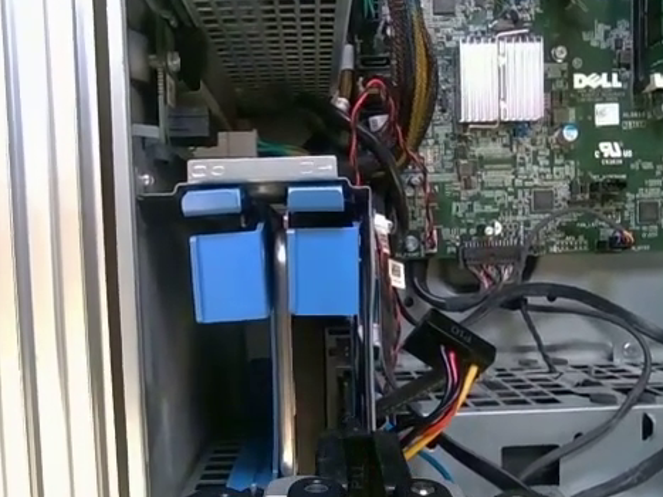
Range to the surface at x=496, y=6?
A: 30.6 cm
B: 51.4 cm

A

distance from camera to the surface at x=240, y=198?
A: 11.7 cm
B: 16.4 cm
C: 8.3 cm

B

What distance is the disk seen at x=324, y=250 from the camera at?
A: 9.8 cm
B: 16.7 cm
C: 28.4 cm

B

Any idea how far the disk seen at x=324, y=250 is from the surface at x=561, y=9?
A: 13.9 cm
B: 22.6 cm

B

